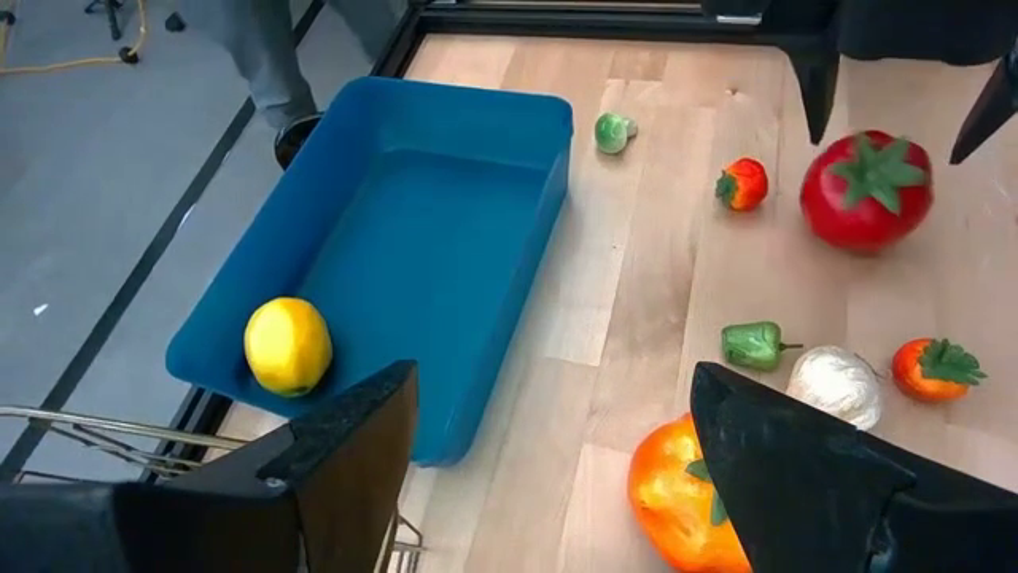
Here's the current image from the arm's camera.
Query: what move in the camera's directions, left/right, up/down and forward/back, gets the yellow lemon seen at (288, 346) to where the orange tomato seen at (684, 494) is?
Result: right by 21.7 cm, down by 5.8 cm, back by 8.7 cm
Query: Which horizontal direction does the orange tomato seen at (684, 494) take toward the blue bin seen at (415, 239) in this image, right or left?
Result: left
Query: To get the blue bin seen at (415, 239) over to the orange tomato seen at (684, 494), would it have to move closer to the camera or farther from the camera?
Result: closer
